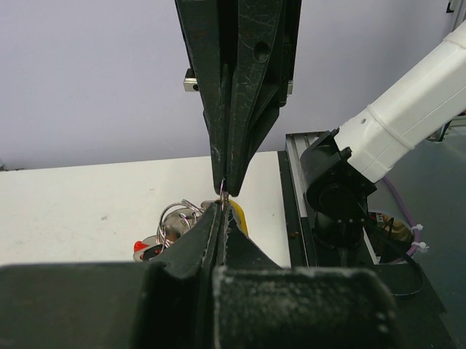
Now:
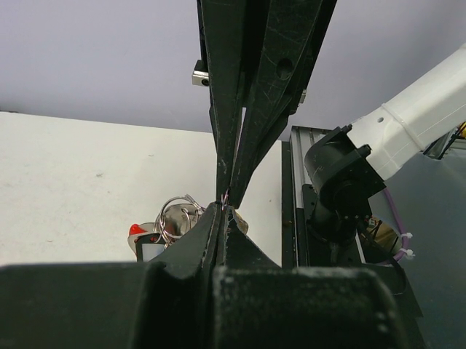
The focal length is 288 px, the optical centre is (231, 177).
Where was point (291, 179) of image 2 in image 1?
[292, 189]
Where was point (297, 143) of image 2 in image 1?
[293, 150]
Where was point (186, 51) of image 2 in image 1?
[169, 83]
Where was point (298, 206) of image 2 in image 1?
[301, 215]
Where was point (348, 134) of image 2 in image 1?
[335, 137]
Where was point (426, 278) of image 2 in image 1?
[444, 270]
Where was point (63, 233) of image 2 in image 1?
hidden
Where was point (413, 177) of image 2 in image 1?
[416, 165]
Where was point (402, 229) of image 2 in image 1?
[411, 221]
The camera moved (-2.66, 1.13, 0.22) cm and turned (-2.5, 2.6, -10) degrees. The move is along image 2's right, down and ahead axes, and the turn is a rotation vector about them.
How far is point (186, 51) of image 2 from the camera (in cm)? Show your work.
Match in image 1: (169, 83)
Lens distortion: small
Without the rotation = (169, 83) rotated by (2.5, -2.6, 10) degrees = (173, 57)
Shift in x = 173 − 186 = -13 px
Pixels from centre = 173 − 231 = -58 px
Depth = (focal length × move right − pixels from centre × move ahead) ÷ shift = (288 × (-2.66) − (-58) × 0.22) ÷ (-13) = (-766.08 − (-12.76)) ÷ (-13) = -753.32 ÷ (-13) = 57.9 cm
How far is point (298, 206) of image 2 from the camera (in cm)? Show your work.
Match in image 1: (301, 215)
Lens distortion: small
Without the rotation = (301, 215) rotated by (2.5, -2.6, 10) degrees = (281, 212)
Shift in x = 281 − 298 = -17 px
Pixels from centre = 281 − 231 = 50 px
Depth = (focal length × move right − pixels from centre × move ahead) ÷ shift = (288 × (-2.66) − 50 × 0.22) ÷ (-17) = (-766.08 − 11) ÷ (-17) = -777.08 ÷ (-17) = 45.7 cm
